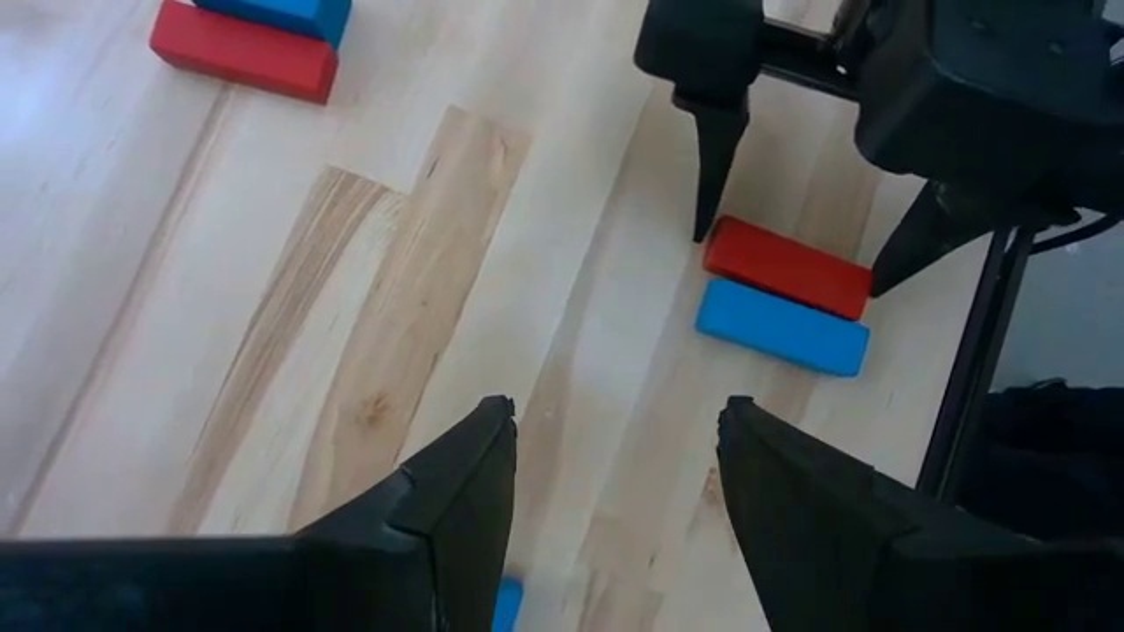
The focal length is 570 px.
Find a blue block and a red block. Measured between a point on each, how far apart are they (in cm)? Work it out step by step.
Blue block: at (747, 316), depth ≈ 25.6 cm
Red block: at (756, 257), depth ≈ 26.1 cm
Difference across the image ≈ 2.8 cm
Depth difference = 26.1 − 25.6 = 0.5 cm
Distance = √(difference across the image² + depth difference²) = √(2.8² + 0.5²) = 2.8 cm
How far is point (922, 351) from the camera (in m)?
0.276
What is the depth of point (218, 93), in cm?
26.4
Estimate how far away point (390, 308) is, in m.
0.261
